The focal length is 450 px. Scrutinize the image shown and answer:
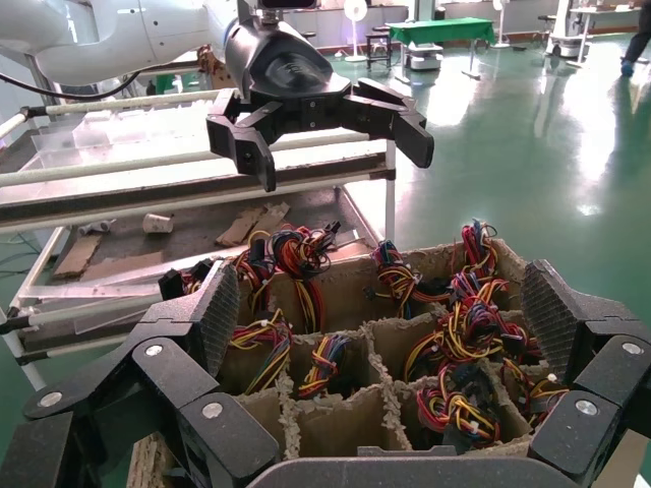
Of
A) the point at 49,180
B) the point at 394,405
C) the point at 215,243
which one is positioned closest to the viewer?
the point at 394,405

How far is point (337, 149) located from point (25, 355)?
3.201 feet

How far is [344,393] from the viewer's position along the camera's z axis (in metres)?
0.436

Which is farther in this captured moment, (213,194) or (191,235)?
(191,235)

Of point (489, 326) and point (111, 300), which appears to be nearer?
point (489, 326)

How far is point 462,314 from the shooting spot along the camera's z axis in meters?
0.401

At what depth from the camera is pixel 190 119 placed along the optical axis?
1411 mm

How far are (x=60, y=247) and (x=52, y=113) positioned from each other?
45.1cm

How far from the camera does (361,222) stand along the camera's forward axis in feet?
5.215

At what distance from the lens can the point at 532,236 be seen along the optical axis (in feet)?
6.733

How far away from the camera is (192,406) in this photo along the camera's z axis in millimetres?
84

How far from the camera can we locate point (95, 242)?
1597 mm

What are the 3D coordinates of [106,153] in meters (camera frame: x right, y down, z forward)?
(-0.595, -0.248, 1.239)

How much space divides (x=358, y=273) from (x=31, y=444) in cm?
45.1

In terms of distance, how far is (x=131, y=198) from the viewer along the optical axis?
3.524ft

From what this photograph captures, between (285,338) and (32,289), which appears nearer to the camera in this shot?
(285,338)

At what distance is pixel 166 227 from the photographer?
5.374ft

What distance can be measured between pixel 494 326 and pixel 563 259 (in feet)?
5.671

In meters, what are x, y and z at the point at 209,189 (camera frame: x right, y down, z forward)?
(-0.284, -0.134, 1.107)

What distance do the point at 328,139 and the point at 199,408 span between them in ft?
3.606

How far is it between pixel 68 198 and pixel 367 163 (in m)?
0.721

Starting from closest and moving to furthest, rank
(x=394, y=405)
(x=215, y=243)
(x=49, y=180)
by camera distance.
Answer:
(x=394, y=405) → (x=49, y=180) → (x=215, y=243)

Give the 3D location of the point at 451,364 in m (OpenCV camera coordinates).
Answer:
(0.112, 0.108, 0.389)
